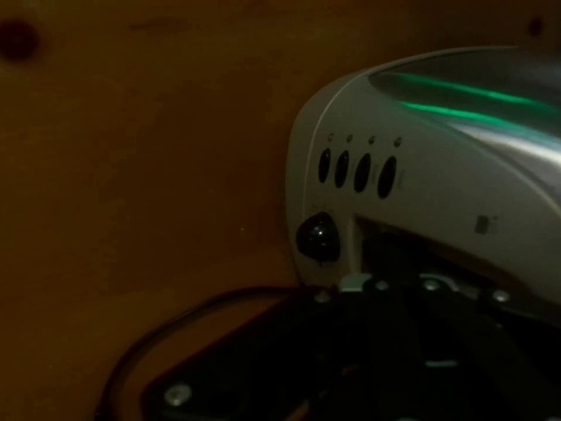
Quick sanity check: the black knob at (319, 237) more than 8.9 cm out from the camera? Answer: Yep.
Depth difference? the spot at pixel (220, 307) vs. the spot at pixel (219, 21). Give it in centimetres. Answer: Approximately 4.3 cm.
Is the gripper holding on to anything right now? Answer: It doesn't seem to be holding anything, though it's too dark to tell whether it's touching something.
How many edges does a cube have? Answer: Twelve
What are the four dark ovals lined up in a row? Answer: They look like buttons on the front of an appliance.
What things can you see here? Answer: A silver appliance, a dark cable, a wooden surface and a black gripper
How much distance separates the camera from the spot at pixel (506, 98) (centimetres)? Answer: Approximately 16.2 cm.
